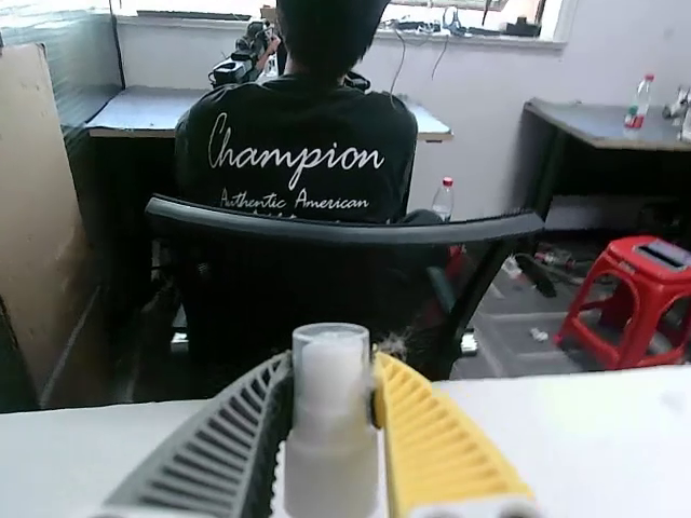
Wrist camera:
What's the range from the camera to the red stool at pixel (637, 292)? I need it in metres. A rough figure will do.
Looks like 1.63 metres.
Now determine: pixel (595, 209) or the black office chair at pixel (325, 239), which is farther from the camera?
Pixel (595, 209) is further.
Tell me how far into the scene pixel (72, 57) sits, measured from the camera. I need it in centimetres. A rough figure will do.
The depth is 138 centimetres.
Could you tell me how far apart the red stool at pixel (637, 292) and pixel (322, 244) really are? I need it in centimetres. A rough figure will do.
Looks like 149 centimetres.
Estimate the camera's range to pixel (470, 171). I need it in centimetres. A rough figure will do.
228 centimetres or so.
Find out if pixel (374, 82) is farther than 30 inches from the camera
yep
